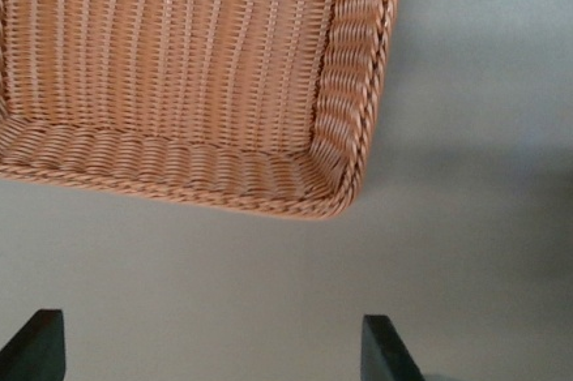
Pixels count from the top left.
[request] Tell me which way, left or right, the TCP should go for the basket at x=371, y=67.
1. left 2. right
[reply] 2
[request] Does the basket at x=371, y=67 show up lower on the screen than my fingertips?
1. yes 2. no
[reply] 2
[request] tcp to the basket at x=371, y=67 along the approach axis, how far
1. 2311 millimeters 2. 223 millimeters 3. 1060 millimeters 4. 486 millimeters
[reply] 2
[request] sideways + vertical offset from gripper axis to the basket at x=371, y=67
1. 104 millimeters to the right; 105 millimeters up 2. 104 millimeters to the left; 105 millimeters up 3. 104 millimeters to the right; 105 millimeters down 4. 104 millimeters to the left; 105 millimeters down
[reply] 1
